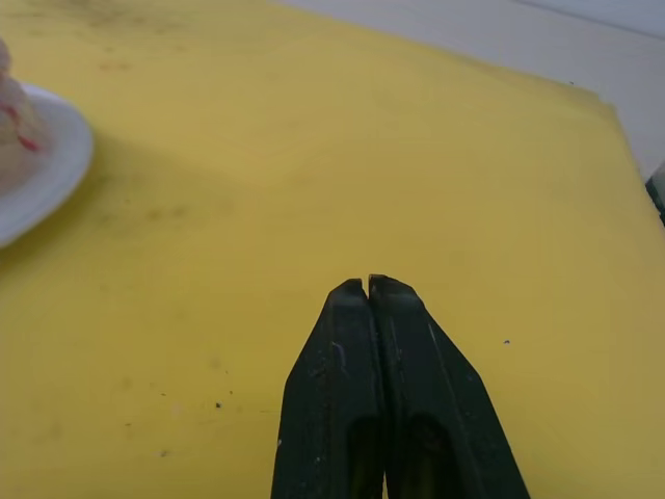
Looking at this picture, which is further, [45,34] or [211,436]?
[45,34]

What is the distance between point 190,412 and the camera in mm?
110

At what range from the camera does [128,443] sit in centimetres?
10.3

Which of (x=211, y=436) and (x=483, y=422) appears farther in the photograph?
(x=211, y=436)

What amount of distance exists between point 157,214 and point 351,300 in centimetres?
11.0

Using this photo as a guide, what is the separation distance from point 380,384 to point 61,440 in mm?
87

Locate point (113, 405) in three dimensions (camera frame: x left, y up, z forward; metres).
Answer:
(0.058, -0.042, 0.108)

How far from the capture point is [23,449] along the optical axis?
0.325 ft

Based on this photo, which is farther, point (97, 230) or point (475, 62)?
point (475, 62)

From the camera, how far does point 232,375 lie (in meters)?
0.118

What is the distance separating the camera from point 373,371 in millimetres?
66

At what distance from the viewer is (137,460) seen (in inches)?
3.98

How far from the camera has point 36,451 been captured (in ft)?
0.325

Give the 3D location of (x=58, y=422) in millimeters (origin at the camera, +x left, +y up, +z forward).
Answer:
(70, -44, 104)

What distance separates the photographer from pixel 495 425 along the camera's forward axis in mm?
61

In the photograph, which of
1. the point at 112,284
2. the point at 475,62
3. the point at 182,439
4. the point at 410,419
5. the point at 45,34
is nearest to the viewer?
the point at 410,419

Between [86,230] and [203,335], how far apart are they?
0.066 metres

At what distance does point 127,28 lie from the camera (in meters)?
0.265

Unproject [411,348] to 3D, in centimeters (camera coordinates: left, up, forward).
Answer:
(-1.4, -1.7, 6.9)

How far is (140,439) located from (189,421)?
0.012 m

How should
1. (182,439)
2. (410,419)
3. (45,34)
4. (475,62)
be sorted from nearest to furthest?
(410,419)
(182,439)
(45,34)
(475,62)

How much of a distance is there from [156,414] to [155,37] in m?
0.245
